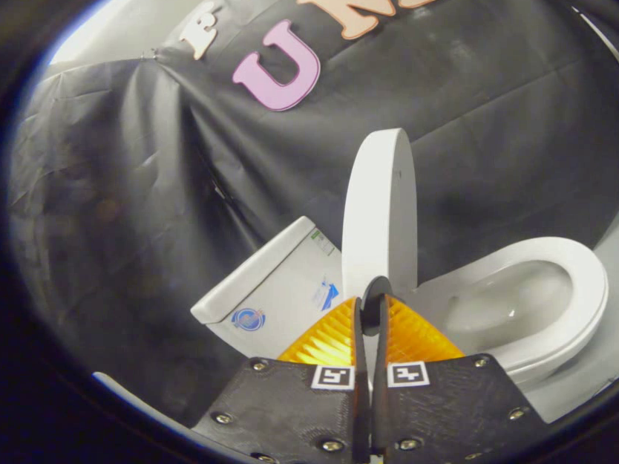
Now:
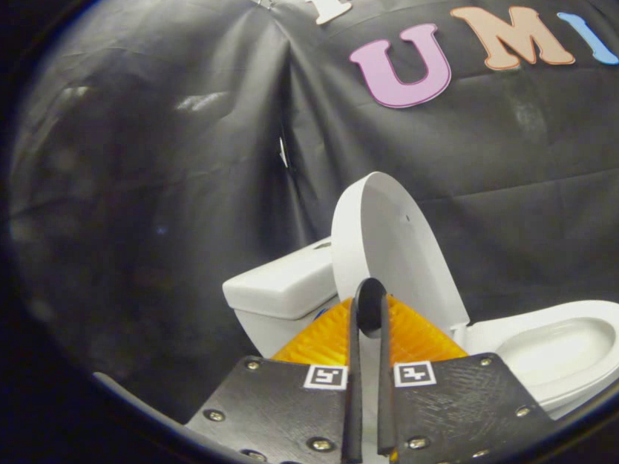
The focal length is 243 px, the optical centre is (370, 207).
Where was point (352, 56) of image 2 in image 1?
[235, 78]
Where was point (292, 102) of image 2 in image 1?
[205, 140]
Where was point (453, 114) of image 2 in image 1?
[337, 95]
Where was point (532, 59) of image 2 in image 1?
[391, 11]
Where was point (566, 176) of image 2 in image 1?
[471, 112]
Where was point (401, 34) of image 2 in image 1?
[264, 41]
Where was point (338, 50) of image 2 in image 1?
[222, 76]
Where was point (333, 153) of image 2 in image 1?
[255, 169]
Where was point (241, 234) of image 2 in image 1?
[209, 267]
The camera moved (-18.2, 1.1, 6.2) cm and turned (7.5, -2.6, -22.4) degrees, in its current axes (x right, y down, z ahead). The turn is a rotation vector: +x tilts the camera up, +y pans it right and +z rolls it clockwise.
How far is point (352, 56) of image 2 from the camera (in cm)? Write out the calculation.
Match in image 1: (235, 78)
Lens distortion: too large to triangulate
Estimated depth ≈ 70.3 cm
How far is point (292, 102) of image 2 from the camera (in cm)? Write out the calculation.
Match in image 1: (205, 140)
Lens distortion: too large to triangulate
Estimated depth ≈ 71.4 cm
